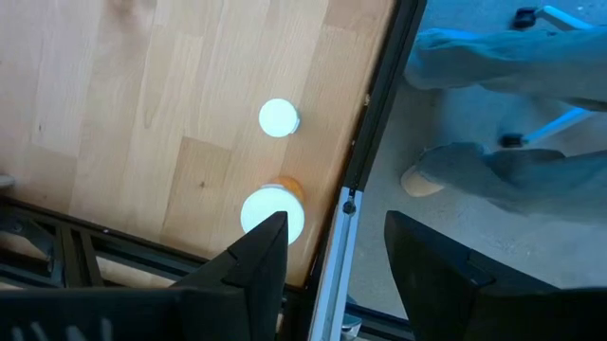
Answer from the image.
Q1. Does the white cap at [279, 117] lie on the left-hand or right-hand side of the gripper?
A1. left

Q2. How much do I need to move up or down, in my own frame, to center the gripper on the white cap at [279, 117]? (Unit: millimeters)
A2. up: 19

Q3. Would the gripper still be short of the white cap at [279, 117] after advancing 200 millimeters in the direction it points? Answer yes or no.
A3. no

